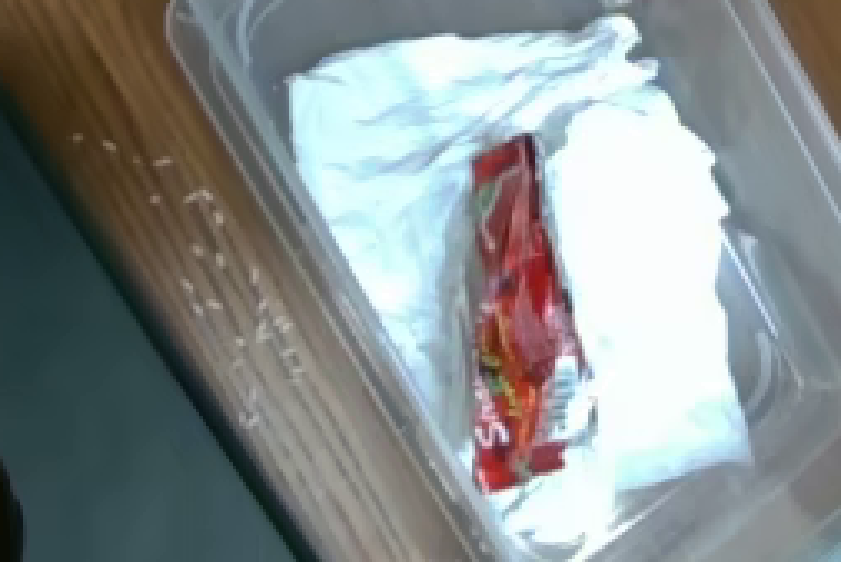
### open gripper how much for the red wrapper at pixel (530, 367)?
I'd estimate 3.8 cm.

